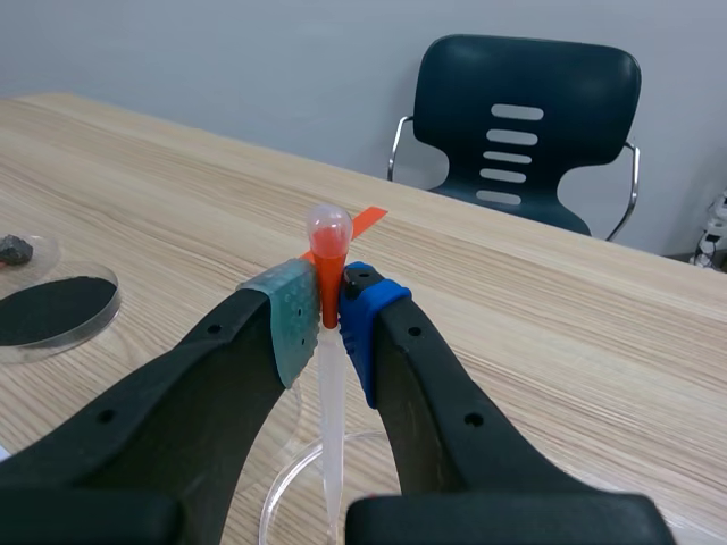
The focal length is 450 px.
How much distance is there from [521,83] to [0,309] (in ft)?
3.088

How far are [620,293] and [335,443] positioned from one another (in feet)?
0.925

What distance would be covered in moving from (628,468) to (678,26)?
115.5cm

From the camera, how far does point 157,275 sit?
0.336 meters

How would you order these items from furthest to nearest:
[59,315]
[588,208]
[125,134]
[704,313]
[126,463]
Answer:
[588,208]
[125,134]
[704,313]
[59,315]
[126,463]

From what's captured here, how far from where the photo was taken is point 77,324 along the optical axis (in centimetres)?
28.5

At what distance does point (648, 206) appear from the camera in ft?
4.416

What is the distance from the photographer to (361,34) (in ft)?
3.143

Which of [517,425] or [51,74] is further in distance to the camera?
[51,74]

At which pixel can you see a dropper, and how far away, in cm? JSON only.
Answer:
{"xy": [327, 243], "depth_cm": 10.7}

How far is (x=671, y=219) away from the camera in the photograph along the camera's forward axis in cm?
140.3

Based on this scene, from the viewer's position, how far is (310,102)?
1035 millimetres

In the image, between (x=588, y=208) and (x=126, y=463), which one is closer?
(x=126, y=463)

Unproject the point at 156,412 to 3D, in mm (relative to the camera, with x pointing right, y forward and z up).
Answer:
(-31, 64, -21)

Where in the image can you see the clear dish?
[285, 483]

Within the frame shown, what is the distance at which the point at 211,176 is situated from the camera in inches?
19.10

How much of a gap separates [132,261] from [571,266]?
0.355 metres

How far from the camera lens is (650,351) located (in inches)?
11.34

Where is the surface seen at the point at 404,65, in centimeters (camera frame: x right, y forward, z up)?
(7.8, 100.2, 46.4)
